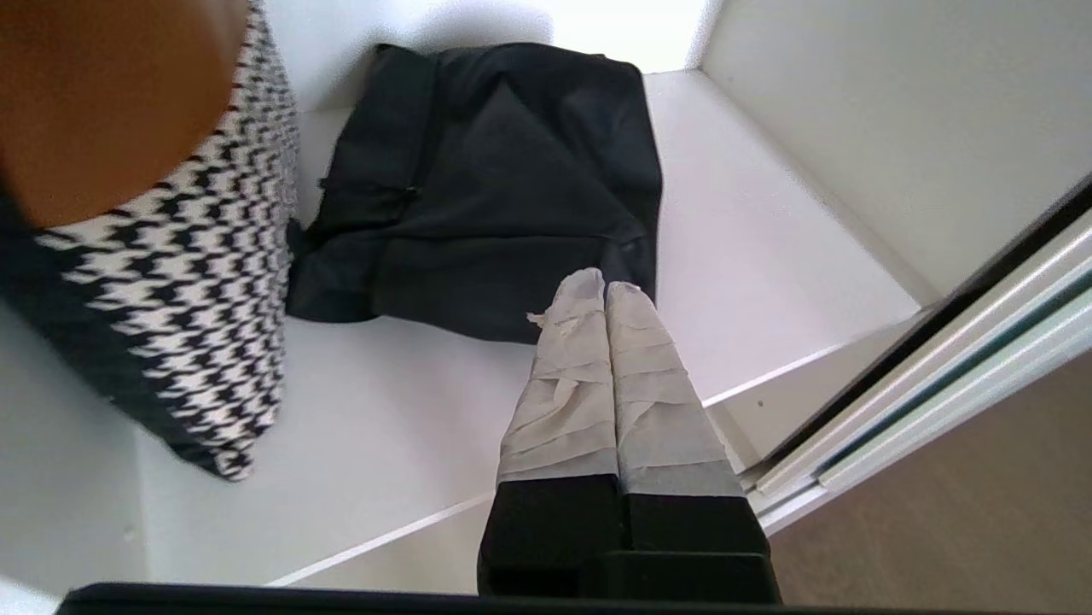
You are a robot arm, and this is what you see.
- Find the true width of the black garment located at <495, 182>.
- around 309 millimeters
